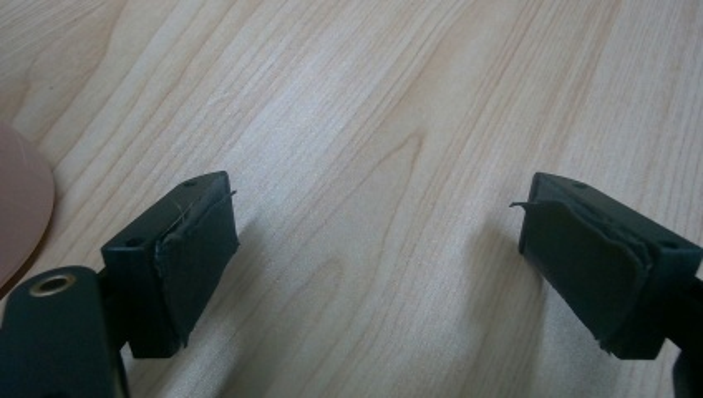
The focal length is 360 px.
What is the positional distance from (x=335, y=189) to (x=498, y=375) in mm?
65

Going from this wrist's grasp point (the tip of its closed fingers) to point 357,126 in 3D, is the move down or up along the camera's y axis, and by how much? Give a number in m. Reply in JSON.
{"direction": "up", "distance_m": 0.026}

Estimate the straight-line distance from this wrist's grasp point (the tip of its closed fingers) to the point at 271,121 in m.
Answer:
0.046

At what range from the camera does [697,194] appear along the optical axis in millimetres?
109

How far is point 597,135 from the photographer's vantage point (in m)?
0.118

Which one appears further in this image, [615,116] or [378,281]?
[615,116]

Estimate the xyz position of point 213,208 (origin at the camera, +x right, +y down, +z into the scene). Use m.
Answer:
(-0.030, 0.002, 0.079)

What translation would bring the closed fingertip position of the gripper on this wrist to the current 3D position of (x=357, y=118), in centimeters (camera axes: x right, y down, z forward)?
(-0.8, -2.9, 0.7)

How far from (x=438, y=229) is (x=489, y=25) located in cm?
8.8

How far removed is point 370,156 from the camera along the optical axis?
0.113m

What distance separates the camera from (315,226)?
0.339 feet

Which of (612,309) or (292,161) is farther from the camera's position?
(292,161)

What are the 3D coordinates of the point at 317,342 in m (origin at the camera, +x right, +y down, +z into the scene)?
(-0.009, 0.036, 0.091)

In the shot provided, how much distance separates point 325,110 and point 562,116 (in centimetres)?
8.0

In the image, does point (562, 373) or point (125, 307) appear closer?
point (125, 307)

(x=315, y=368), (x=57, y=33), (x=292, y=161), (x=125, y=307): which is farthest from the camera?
(x=57, y=33)

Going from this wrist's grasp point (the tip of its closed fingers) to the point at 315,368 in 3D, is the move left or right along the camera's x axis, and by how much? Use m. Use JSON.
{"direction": "left", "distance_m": 0.019}

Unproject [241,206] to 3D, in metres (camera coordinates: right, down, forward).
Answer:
(-0.032, 0.002, 0.106)

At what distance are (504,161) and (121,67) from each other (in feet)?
0.447

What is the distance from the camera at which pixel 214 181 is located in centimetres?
8.2

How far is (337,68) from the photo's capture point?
0.420 feet

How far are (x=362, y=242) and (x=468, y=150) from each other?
0.151 feet

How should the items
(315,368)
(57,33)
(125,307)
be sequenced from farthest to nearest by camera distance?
(57,33)
(315,368)
(125,307)

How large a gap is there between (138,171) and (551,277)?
117mm

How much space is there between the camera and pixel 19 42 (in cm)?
13.3

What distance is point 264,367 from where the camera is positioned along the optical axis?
0.289 ft

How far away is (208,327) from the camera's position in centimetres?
9.2
